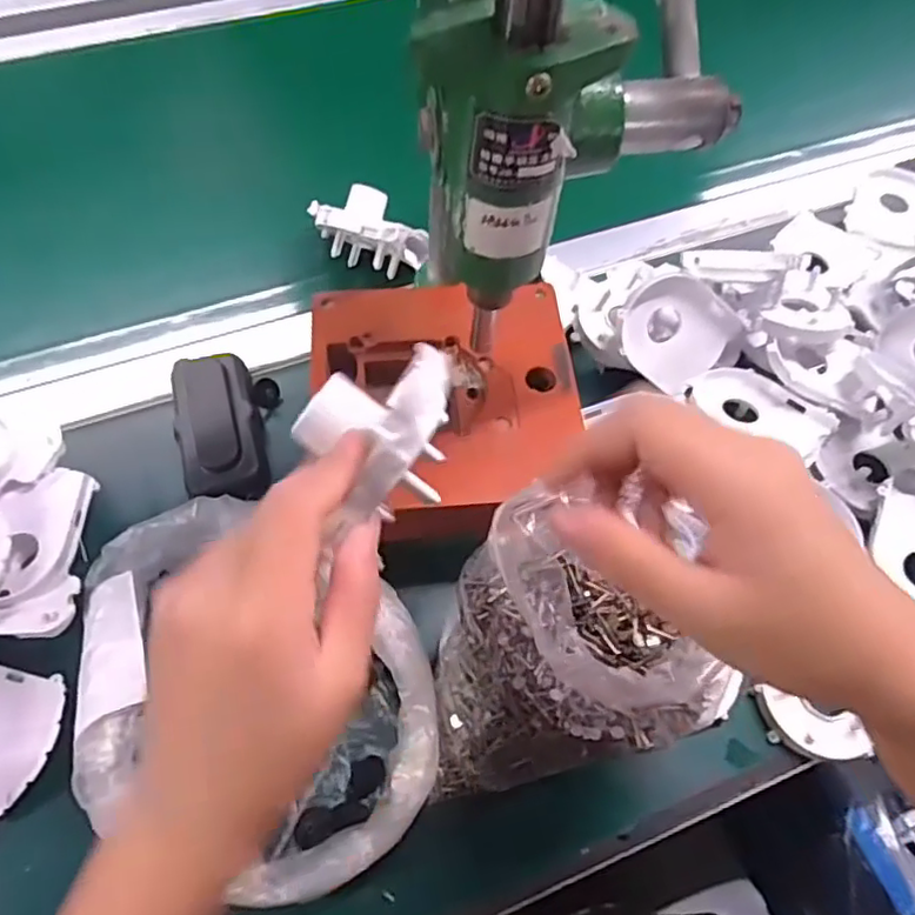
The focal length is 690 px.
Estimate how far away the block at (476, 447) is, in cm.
41.0
